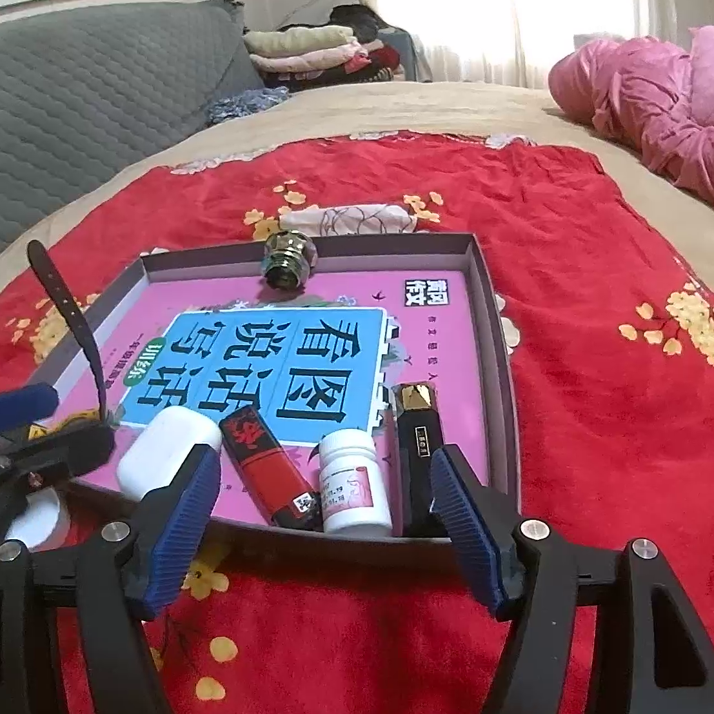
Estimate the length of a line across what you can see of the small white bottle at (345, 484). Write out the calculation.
Actual size ≈ 2.6 cm
Edge pixels: (320, 487), (383, 482)
Size in pixels = √((383 − 320)² + (487 − 482)²) = 63 px
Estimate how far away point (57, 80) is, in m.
0.661
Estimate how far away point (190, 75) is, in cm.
114.3
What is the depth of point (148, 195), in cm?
61.2
